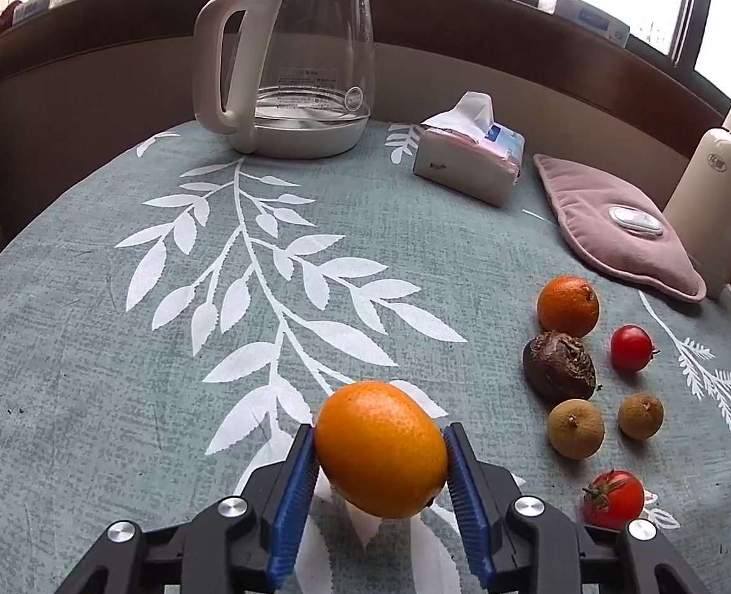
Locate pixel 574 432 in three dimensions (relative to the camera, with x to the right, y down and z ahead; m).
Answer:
(0.090, 0.057, 0.141)

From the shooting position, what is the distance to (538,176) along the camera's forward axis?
0.43 m

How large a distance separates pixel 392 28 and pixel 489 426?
510 millimetres

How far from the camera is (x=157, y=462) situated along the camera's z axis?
121mm

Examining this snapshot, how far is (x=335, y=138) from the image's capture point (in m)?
0.35

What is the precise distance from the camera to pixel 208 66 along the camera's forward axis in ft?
0.81

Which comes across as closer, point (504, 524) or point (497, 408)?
point (504, 524)

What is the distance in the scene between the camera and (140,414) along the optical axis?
0.13 m

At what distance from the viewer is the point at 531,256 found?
26.3 centimetres

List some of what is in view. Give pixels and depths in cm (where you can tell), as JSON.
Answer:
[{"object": "tissue pack", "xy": [469, 149], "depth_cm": 31.4}, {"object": "glass kettle", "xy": [294, 63]}]

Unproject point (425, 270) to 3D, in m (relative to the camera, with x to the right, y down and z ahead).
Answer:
(0.036, -0.017, 0.233)

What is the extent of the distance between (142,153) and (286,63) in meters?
0.15

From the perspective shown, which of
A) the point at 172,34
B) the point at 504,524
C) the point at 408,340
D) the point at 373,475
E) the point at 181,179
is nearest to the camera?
the point at 504,524

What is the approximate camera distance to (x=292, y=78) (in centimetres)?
32.1

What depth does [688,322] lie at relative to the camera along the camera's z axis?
0.827 ft

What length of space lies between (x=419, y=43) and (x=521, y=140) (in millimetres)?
213

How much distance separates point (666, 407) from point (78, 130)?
85.5cm

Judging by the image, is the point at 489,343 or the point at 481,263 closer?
the point at 489,343
